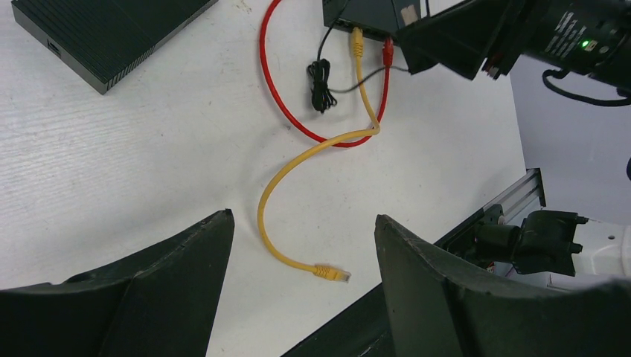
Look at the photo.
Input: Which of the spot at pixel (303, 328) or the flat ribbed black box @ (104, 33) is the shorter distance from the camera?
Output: In the depth comparison of the spot at pixel (303, 328) and the flat ribbed black box @ (104, 33), the closer one is the flat ribbed black box @ (104, 33).
